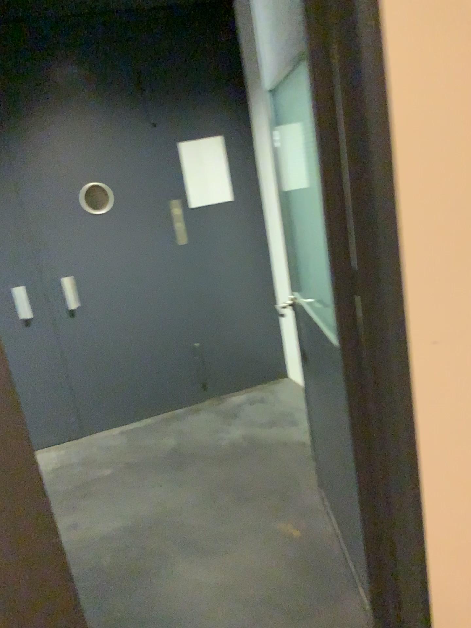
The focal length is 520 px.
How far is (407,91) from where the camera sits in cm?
114

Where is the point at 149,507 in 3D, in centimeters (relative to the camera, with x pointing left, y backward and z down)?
(43, -265, 102)

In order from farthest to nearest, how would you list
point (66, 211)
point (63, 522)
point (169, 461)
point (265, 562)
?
point (66, 211) → point (169, 461) → point (63, 522) → point (265, 562)

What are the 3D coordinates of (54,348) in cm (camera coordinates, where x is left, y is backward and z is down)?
(118, -344, 27)

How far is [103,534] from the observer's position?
8.22 feet

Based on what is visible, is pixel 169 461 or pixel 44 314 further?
pixel 44 314

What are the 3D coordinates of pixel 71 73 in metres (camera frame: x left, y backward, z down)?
(0.98, -3.14, -1.40)

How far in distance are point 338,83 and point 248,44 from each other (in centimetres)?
101

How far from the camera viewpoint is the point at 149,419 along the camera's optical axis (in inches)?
144

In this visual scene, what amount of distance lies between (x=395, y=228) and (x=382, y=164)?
0.15m

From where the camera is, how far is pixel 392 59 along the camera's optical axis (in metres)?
1.11

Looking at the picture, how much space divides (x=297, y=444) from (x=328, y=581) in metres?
1.08

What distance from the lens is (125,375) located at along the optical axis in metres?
3.64

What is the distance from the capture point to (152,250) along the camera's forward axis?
3.52 m

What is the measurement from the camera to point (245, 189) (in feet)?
12.0

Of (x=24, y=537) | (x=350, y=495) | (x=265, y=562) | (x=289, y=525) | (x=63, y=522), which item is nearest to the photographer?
(x=24, y=537)

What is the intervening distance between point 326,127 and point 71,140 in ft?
7.72

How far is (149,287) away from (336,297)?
229 cm

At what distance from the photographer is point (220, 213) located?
3617mm

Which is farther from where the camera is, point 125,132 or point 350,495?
point 125,132

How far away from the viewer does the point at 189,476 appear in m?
2.88

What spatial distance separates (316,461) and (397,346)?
91 cm

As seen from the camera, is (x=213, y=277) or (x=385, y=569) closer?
(x=385, y=569)
